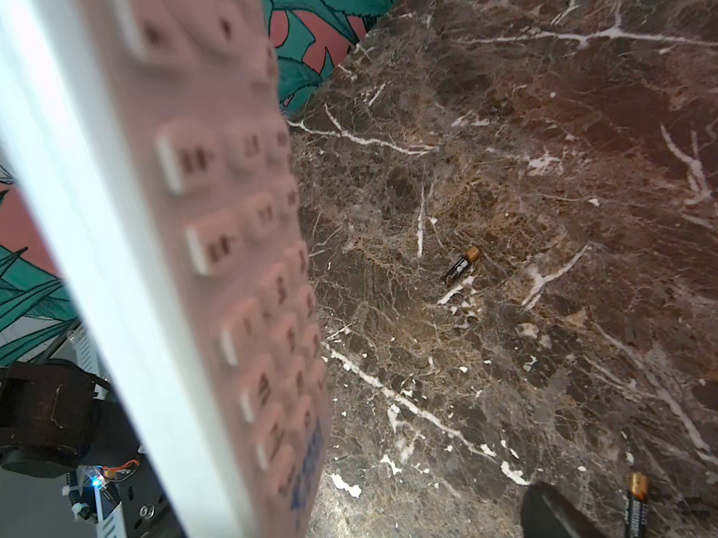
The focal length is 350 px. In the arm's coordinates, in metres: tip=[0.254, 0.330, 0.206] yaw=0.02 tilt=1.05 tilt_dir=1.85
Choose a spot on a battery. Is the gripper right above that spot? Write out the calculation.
Battery: at (635, 529)
Spot straight below the gripper: (366, 503)
Gap right in the picture ≈ 0.091 m
Gap up in the picture ≈ -0.010 m
Picture right, in the arm's axes = (cos(yaw), sin(yaw)) = (cos(0.02), sin(0.02)) = (1.000, 0.020)
Picture up, in the arm's axes = (-sin(yaw), cos(yaw)) = (-0.020, 1.000)
Move = gap right × picture right + gap up × picture up = 0.091 × (1.000, 0.020) + (-0.010) × (-0.020, 1.000) = (0.091, -0.008) m
Target = tip + move = (0.254, 0.330) + (0.091, -0.008) = (0.345, 0.322) m
Distance to move = √(0.091² + (-0.008)²) = 0.091 m
Lined up (within 0.02 m)? 0.091 ≥ 0.02, so no
